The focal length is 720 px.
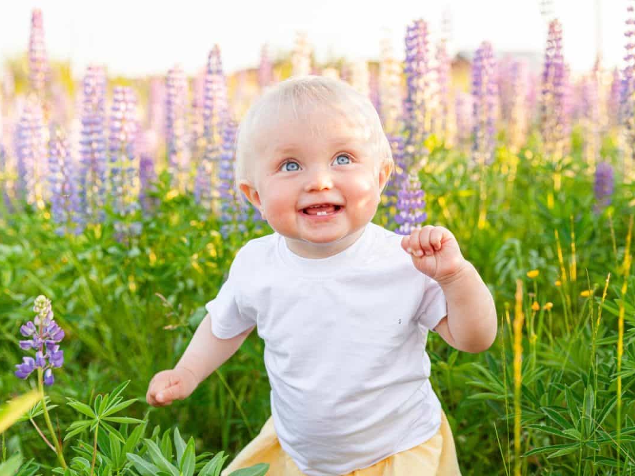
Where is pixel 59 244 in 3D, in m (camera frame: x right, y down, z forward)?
(-1.23, 0.03, 3.45)

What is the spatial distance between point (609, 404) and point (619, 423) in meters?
0.18

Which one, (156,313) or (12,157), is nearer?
(156,313)

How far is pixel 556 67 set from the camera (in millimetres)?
4254

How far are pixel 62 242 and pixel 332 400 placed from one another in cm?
222

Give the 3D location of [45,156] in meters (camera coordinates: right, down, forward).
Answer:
(-1.65, -0.50, 4.37)

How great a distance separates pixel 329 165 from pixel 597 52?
3.07 metres

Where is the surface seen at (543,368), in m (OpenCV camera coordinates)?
(0.75, 0.43, 2.38)

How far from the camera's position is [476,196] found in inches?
158

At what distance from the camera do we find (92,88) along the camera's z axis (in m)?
3.88

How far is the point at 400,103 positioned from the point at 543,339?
256 cm

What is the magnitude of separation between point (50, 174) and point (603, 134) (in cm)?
475

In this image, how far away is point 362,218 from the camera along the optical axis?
5.37 feet

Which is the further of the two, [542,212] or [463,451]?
[542,212]

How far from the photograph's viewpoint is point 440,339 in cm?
270

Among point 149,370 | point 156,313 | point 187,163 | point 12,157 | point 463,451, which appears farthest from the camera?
point 12,157

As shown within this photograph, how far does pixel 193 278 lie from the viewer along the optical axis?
10.6ft

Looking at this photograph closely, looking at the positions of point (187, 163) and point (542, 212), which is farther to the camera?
point (187, 163)

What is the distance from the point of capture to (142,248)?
3207 mm

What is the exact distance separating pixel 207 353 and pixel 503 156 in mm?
3028

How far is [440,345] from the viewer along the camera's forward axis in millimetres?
2757

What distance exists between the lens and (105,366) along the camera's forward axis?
3.36 m

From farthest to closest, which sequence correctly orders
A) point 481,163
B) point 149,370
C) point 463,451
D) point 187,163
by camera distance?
1. point 187,163
2. point 481,163
3. point 149,370
4. point 463,451
